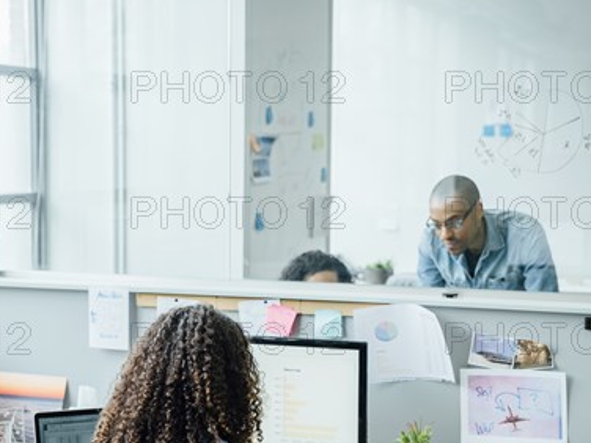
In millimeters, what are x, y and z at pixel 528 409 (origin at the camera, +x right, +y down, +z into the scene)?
(503, 405, 2423)

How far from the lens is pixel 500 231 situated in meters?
3.50

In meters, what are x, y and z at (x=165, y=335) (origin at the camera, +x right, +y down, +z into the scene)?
(-0.22, 0.19, 1.89)

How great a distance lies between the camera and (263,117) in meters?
4.60

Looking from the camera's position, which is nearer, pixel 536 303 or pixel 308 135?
pixel 536 303

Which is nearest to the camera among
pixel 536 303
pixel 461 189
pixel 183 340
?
pixel 183 340

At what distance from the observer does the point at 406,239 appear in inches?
179

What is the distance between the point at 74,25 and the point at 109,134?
0.50 meters

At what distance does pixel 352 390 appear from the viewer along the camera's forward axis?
239 centimetres

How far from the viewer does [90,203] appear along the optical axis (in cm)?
487

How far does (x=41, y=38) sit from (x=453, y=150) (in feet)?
6.05

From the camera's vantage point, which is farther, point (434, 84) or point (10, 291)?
point (434, 84)

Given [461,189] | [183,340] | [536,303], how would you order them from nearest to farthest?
[183,340] < [536,303] < [461,189]

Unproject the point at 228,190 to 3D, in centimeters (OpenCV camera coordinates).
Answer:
(-27, -12, 453)

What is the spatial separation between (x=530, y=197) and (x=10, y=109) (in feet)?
7.13

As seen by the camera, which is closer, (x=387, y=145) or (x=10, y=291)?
(x=10, y=291)

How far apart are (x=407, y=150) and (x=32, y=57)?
5.48ft

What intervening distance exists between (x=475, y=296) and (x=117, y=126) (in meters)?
2.68

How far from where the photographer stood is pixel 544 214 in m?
4.34

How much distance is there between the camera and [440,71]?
4.56m

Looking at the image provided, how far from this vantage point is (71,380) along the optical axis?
2755mm

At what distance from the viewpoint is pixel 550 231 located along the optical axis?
4343mm

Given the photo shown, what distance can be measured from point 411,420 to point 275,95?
93.7 inches
